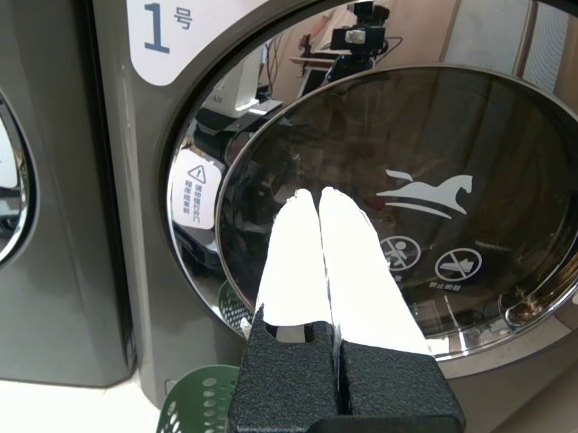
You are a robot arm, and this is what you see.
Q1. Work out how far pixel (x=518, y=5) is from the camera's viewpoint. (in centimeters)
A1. Pixel (x=518, y=5) sits about 32.8 cm away.

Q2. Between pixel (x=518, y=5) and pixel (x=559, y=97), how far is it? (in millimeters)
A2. Best guess: 95 mm.

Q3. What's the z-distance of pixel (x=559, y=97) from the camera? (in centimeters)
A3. It's roughly 37.7 cm from the lens.

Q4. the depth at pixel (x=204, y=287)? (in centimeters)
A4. Around 58.2 cm.

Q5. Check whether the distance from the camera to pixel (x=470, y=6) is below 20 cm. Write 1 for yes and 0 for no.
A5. 0

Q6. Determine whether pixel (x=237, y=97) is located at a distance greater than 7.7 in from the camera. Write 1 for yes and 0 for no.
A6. 1

